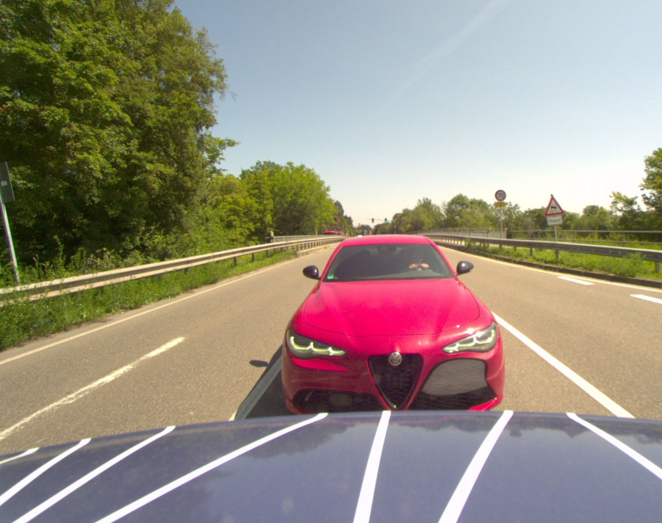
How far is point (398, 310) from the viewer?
3209mm

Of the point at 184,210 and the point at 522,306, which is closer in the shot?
the point at 522,306

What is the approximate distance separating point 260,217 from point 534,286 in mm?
55270

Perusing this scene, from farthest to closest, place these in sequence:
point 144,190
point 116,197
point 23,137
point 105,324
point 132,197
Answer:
1. point 144,190
2. point 132,197
3. point 116,197
4. point 23,137
5. point 105,324

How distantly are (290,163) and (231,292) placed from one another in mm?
65581

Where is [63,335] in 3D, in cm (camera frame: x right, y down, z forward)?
(-424, 115, 676)

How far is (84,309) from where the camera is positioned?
7525 mm

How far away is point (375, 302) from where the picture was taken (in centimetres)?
346

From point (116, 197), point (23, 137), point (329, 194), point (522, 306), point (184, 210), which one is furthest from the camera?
point (329, 194)

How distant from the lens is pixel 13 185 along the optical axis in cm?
1241

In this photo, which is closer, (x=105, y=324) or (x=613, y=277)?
(x=105, y=324)

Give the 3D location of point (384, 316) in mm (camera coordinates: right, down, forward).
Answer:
(484, 468, 3087)

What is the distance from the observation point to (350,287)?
16.3 feet

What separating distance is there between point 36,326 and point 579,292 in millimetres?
10502

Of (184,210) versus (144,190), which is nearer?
(144,190)

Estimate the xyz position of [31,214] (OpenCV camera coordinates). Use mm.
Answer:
(-7328, -1241, 10249)

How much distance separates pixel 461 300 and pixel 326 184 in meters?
74.3

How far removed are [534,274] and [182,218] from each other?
13405 millimetres

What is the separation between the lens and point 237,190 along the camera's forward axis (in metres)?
63.8

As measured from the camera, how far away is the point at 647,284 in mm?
7782

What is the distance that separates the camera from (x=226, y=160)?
26471 millimetres

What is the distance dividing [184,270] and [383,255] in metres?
8.07

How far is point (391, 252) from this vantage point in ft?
14.6
